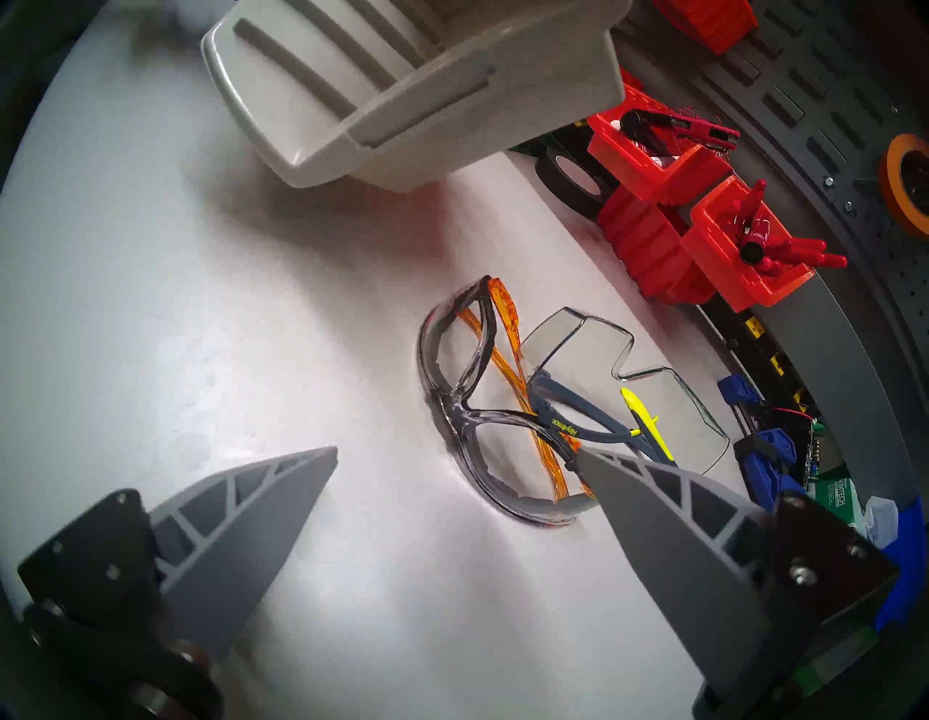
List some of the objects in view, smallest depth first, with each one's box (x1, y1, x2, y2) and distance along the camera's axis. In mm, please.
1. red plastic bin: [681, 175, 815, 312], 271 mm
2. blue clamp: [733, 428, 804, 511], 301 mm
3. red plastic bin: [588, 86, 731, 205], 305 mm
4. blue clamp: [717, 374, 762, 406], 367 mm
5. red plastic bin: [597, 186, 716, 304], 391 mm
6. black tape roll: [535, 147, 610, 219], 430 mm

